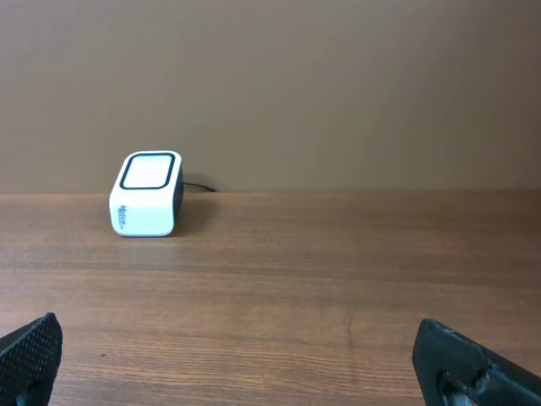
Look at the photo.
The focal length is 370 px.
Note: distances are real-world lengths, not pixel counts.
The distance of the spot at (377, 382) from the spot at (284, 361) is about 0.075 m.
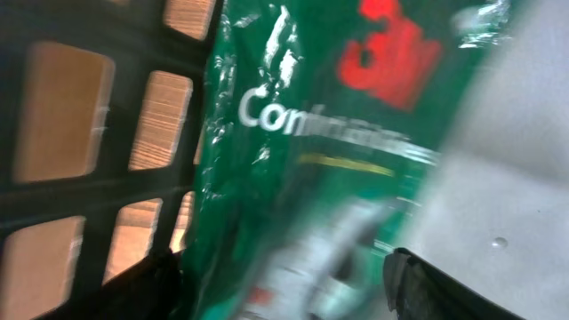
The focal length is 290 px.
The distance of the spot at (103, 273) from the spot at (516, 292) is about 0.187 m.
